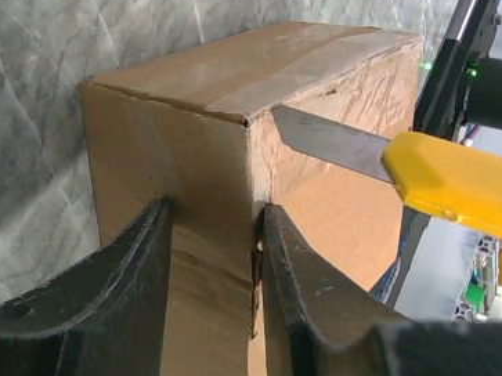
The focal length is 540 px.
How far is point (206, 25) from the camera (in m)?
0.197
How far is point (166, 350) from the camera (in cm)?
17.4
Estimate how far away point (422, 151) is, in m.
0.115
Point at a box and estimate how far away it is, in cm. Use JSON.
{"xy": [177, 125], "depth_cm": 13.6}
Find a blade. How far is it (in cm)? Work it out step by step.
Position in the image: (356, 149)
Edge pixels: (277, 123), (380, 158)
Size in pixels = sqrt((380 - 277)^2 + (158 - 123)^2) = 109 px
Real size ≈ 2.7 cm
Distance from the camera = focal length * real size / size in pixels = 540 * 2.7 / 109 = 13.4 cm
